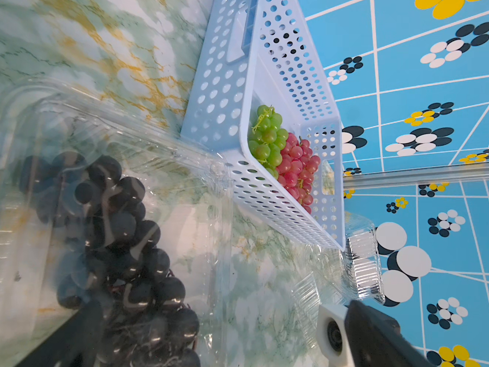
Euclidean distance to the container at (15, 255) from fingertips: 0.12 m.
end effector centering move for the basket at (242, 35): 0.02 m to the right, 0.09 m up.
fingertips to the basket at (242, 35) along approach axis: 0.20 m.
